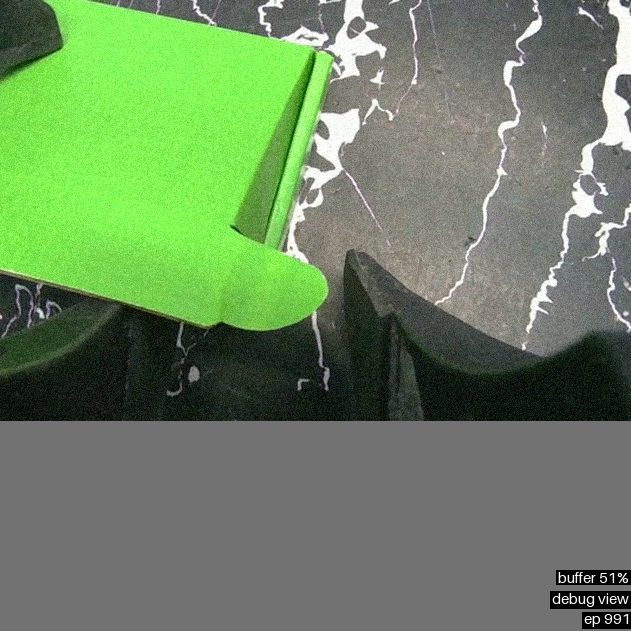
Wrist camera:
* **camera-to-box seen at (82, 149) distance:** 5.1 inches
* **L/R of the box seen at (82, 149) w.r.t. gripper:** Left
